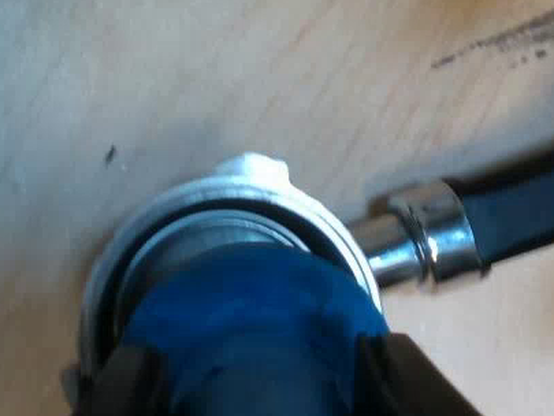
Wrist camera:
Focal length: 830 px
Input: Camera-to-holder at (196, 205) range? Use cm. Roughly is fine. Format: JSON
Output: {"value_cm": 17}
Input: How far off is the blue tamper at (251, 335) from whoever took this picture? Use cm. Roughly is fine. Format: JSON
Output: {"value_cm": 13}
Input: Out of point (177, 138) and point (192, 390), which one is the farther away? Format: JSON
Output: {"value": "point (177, 138)"}
